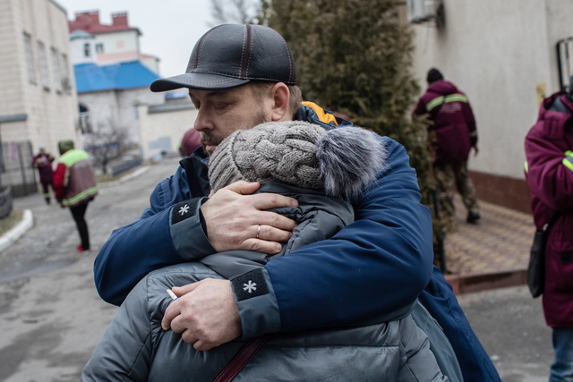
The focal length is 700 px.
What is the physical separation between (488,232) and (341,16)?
11.7ft

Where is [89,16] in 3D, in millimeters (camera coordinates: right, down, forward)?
(-22448, -19824, 79270)

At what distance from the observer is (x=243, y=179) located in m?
1.47

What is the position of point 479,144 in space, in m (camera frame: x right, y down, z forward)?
(2.97, -0.71, 11.06)

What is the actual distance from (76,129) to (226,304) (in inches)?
1349

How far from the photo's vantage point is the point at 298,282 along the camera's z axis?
1.32 meters

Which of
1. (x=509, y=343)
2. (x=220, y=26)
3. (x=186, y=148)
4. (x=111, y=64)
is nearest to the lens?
(x=220, y=26)

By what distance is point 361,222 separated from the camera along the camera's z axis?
1467 mm

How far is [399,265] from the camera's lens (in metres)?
1.42

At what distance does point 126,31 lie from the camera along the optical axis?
78.1 meters

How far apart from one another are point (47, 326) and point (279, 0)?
501 cm

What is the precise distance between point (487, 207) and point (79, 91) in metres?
52.5

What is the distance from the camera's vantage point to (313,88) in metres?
6.81

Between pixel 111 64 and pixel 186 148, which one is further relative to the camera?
pixel 111 64

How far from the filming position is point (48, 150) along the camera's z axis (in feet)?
92.0

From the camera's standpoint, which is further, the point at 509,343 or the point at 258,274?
the point at 509,343

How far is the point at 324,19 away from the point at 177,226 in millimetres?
5543

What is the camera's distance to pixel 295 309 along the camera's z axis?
1.30 metres

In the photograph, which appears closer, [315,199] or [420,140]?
[315,199]

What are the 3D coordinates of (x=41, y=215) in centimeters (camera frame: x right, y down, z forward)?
(-628, 61, 1755)

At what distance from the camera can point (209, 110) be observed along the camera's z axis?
1698mm

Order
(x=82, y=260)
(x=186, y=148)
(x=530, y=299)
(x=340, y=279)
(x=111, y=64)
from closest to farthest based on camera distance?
(x=340, y=279)
(x=530, y=299)
(x=186, y=148)
(x=82, y=260)
(x=111, y=64)

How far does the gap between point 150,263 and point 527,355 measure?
4.24 metres
